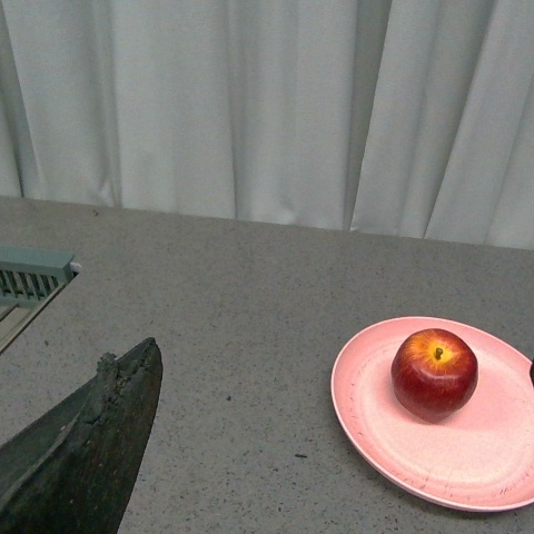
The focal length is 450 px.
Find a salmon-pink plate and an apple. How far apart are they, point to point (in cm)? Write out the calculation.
Salmon-pink plate: at (482, 461), depth ≈ 39.5 cm
Apple: at (434, 366), depth ≈ 39.8 cm
Offset in the image plane ≈ 9.5 cm
Depth offset = 39.8 - 39.5 = 0.3 cm
Total distance = √(offset in the image plane² + depth offset²) = √(9.5² + 0.3²) = 9.5 cm
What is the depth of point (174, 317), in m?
0.55
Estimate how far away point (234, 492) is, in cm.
36.4
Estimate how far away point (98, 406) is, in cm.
7.4
